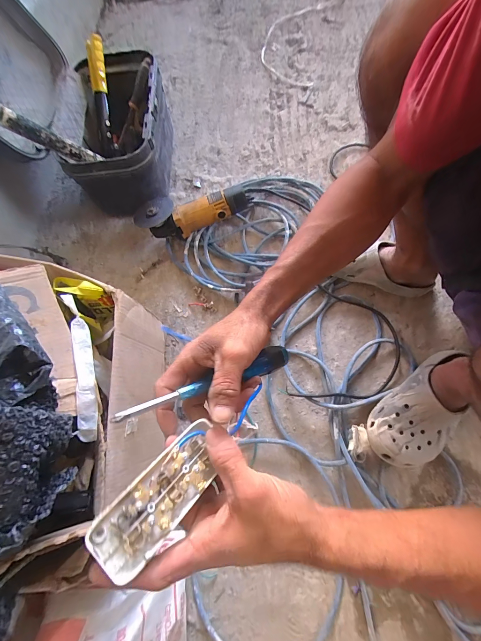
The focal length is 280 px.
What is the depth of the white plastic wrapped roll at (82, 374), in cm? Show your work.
Edges: (70, 294), (87, 443)
Actual span ≈ 20.0 cm
Apparent span = √((87 - 70)² + (443 - 294)²) = 150 px
Depth = focal length · actual span / apparent span = 280 · 20.0 / 150 = 37.3 cm
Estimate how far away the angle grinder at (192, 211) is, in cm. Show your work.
Edges: (134, 223), (248, 203)
Actual span ≈ 27.7 cm
Apparent span = √((248 - 134)² + (223 - 203)²) = 116 px
Depth = focal length · actual span / apparent span = 280 · 27.7 / 116 = 66.9 cm
